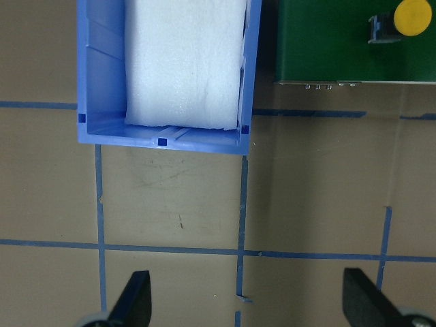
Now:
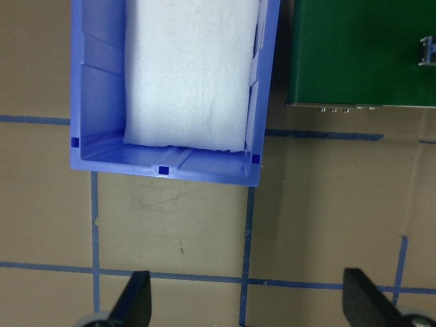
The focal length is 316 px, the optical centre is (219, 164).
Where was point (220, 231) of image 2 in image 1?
[216, 206]
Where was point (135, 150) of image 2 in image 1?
[136, 129]
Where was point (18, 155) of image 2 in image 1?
[27, 139]
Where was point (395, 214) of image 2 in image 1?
[379, 187]
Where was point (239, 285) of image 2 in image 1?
[235, 256]
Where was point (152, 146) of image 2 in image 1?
[152, 125]
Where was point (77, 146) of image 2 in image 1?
[84, 121]
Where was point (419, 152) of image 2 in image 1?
[400, 127]
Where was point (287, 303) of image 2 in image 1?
[281, 273]
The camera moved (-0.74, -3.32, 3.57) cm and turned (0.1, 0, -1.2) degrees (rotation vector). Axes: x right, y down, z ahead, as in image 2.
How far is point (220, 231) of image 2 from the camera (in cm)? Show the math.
In image 1: (216, 206)
Lens distortion: small
Corrected for the turn = (216, 206) rotated by (-0.1, 0, 1.2) degrees = (215, 206)
Disparity in y = 206 - 231 = -25 px
Pixels from centre = 206 - 164 = 42 px
Depth = (focal length * move down - pixels from centre * move ahead) / disparity = (316 * (-3.32) - 42 * 3.57) / (-25) = (-1049.12 - 149.94) / (-25) = -1199.06 / (-25) = 48.0 cm
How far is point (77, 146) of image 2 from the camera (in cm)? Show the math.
In image 1: (84, 121)
Lens distortion: small
Corrected for the turn = (84, 121) rotated by (-0.1, 0, 1.2) degrees = (85, 119)
Disparity in y = 119 - 146 = -27 px
Pixels from centre = 119 - 164 = -45 px
Depth = (focal length * move down - pixels from centre * move ahead) / disparity = (316 * (-3.32) - (-45) * 3.57) / (-27) = (-1049.12 - (-160.65)) / (-27) = -888.47 / (-27) = 32.9 cm
